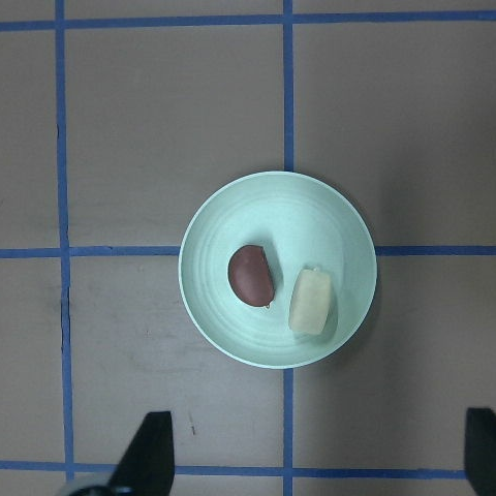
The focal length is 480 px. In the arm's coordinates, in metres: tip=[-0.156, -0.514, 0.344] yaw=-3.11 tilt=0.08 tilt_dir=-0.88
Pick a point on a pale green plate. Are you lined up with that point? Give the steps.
Pale green plate: pixel (286, 212)
Going straight down, the gripper lands at: (308, 294)
Offset right in the image ≈ -0.021 m
Offset up in the image ≈ 0.084 m
Image right, in the arm's axes = (cos(yaw), sin(yaw)) = (cos(-3.11), sin(-3.11)) = (-1.000, -0.032)
Image up, in the arm's axes = (-sin(yaw), cos(yaw)) = (0.032, -1.000)
Move = offset right · image right + offset up · image up = -0.021 · (-1.000, -0.032) + 0.084 · (0.032, -1.000) = (0.024, -0.083) m
Target = tip + move = (-0.156, -0.514) + (0.024, -0.083) = (-0.132, -0.597) m
Distance to move = √(0.024² + (-0.083)²) = 0.086 m
Lined up (within 0.02 m)? 0.086 ≥ 0.02, so no
